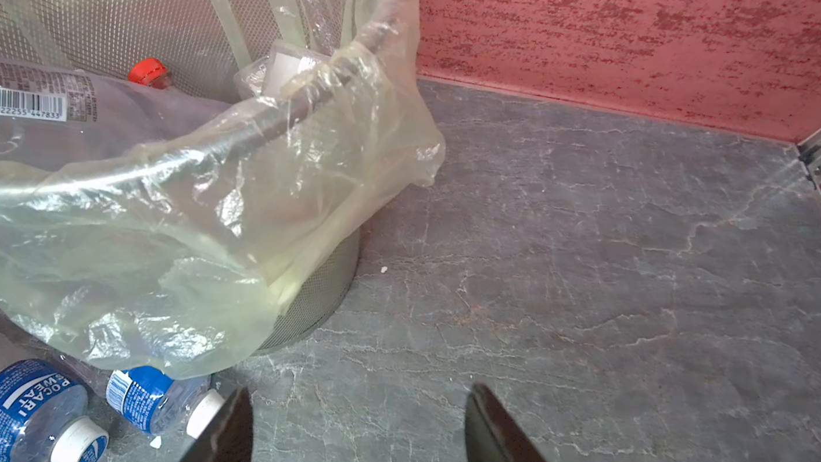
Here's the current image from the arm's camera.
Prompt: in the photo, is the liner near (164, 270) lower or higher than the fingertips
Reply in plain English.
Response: In the photo, the liner near (164, 270) appears higher than the fingertips.

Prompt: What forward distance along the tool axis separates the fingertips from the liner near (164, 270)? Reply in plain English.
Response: For the fingertips to be even with the liner near (164, 270), the arm must advance 0.057 metres.

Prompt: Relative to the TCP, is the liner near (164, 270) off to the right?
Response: No

